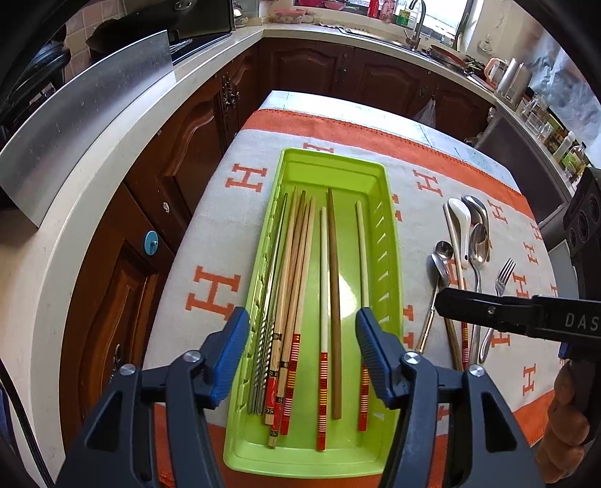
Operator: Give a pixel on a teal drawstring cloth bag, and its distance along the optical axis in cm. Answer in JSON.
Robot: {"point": null, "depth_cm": null}
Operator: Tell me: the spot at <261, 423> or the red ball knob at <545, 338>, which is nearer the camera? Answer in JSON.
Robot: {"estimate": null}
Operator: Is there a lime green tray in this image? Answer in JSON.
Robot: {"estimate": true}
